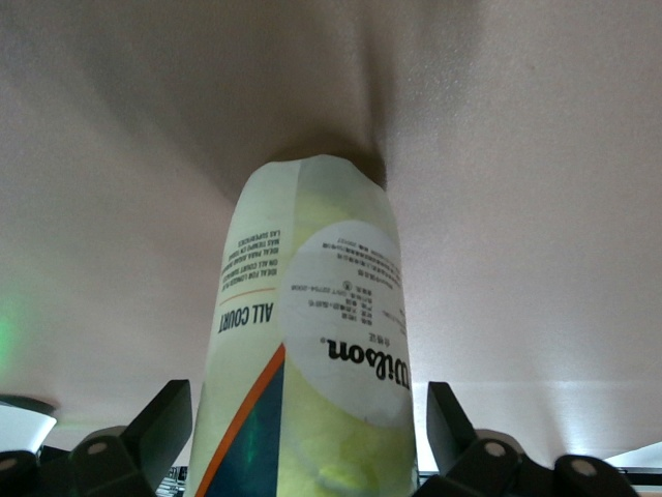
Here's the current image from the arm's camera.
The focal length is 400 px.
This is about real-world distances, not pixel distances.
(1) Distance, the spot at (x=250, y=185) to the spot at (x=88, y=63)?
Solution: About 6.9 cm.
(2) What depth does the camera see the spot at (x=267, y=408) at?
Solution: The spot at (x=267, y=408) sits about 11.0 cm away.
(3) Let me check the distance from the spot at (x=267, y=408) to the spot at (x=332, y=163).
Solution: About 9.6 cm.
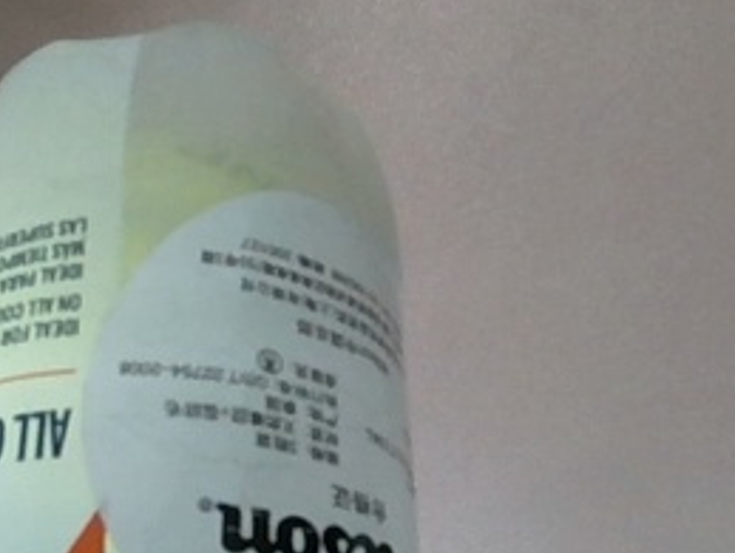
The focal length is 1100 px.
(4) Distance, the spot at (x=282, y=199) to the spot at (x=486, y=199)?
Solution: About 16.0 cm.
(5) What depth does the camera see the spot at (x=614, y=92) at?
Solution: The spot at (x=614, y=92) sits about 27.8 cm away.
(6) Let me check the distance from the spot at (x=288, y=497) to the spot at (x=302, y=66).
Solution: About 16.2 cm.
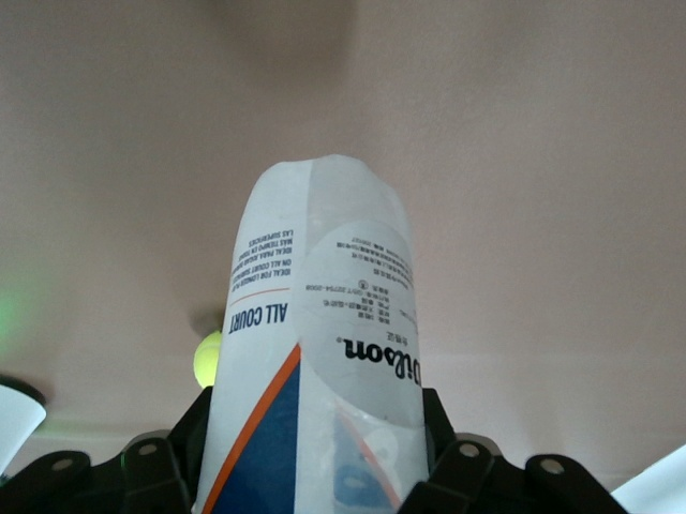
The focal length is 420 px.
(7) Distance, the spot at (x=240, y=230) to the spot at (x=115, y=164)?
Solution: About 18.3 cm.
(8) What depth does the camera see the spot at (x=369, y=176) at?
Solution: The spot at (x=369, y=176) sits about 16.0 cm away.
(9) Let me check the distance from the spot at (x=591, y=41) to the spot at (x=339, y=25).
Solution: About 13.7 cm.
